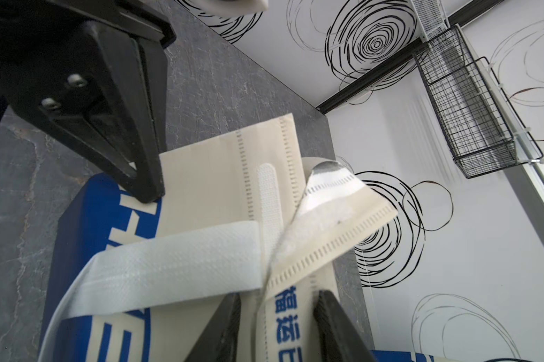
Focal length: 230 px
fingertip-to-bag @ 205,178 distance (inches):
2.6
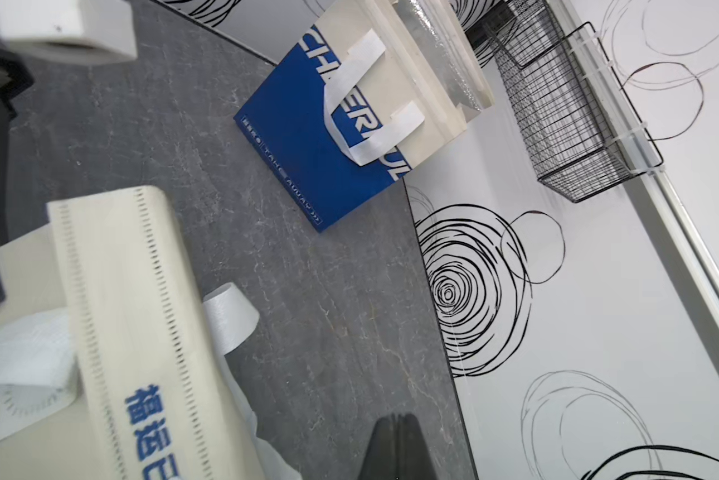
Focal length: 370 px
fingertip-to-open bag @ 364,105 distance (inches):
15.9
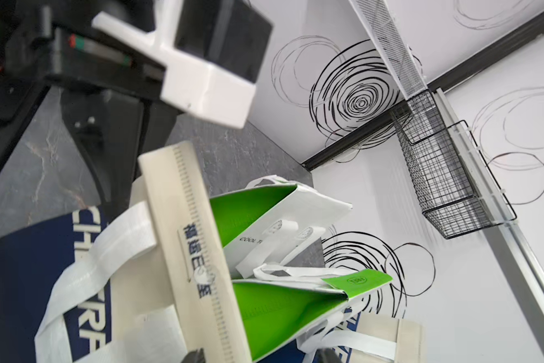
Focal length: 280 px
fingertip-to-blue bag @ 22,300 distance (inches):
7.3
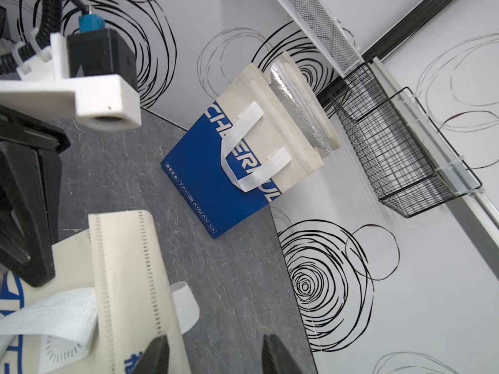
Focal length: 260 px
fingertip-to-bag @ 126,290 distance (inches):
2.4
